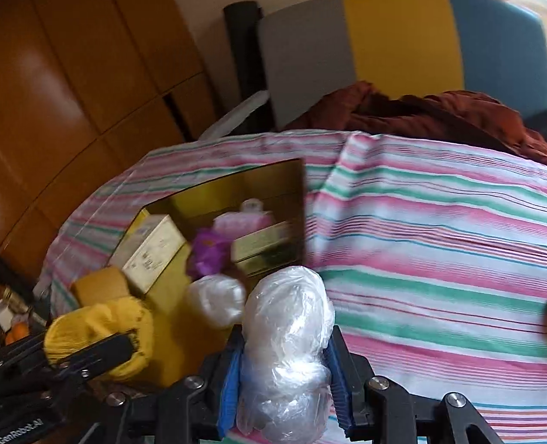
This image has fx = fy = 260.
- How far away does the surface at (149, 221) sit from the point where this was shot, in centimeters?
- 34.9 cm
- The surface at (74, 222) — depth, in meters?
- 0.719 m
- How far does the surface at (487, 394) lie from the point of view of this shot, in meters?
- 0.116 m
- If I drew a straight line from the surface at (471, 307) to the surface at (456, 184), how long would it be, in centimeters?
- 18.3 cm
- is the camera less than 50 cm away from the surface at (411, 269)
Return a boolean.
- True
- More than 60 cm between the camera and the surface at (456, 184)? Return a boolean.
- False
